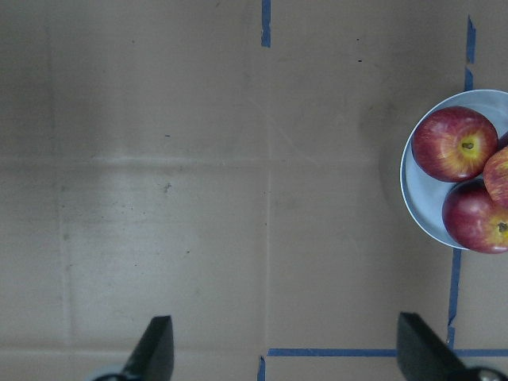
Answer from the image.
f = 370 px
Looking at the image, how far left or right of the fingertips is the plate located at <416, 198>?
17.4 centimetres to the right to line up with the plate located at <416, 198>.
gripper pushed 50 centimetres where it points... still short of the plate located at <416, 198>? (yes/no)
No
